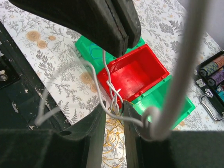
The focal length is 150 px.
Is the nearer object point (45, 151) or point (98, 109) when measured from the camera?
point (45, 151)

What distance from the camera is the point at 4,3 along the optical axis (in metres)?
0.504

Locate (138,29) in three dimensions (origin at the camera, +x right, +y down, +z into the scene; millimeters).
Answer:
(12, -24, 66)

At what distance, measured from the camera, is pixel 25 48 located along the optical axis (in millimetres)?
465

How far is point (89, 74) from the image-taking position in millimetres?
481

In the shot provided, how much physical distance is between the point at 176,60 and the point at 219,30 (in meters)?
0.275

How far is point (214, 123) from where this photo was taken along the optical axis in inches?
20.45

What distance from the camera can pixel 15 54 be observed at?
0.458 meters

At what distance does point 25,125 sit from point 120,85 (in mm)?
284

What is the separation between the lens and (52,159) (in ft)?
0.121

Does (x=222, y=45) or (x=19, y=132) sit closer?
(x=19, y=132)

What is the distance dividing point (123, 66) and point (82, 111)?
195mm

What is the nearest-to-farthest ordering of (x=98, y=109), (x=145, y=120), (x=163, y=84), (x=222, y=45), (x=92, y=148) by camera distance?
(x=92, y=148)
(x=145, y=120)
(x=98, y=109)
(x=163, y=84)
(x=222, y=45)

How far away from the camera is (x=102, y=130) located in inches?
4.59

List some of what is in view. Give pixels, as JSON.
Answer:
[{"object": "cables", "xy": [115, 94]}]

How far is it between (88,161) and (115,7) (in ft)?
0.212

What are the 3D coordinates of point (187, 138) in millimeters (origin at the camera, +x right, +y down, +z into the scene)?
(16, 12, 32)

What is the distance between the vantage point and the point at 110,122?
0.441 meters
